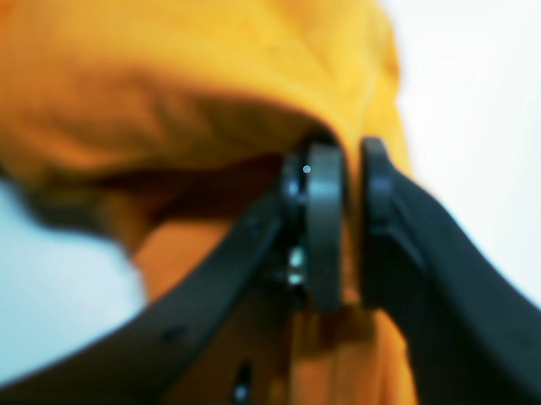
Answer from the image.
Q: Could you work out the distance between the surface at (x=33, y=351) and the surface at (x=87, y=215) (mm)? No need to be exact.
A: About 49 mm.
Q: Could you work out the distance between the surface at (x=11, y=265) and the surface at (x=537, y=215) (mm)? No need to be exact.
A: About 254 mm.
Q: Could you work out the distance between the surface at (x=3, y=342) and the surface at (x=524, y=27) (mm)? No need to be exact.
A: About 320 mm.
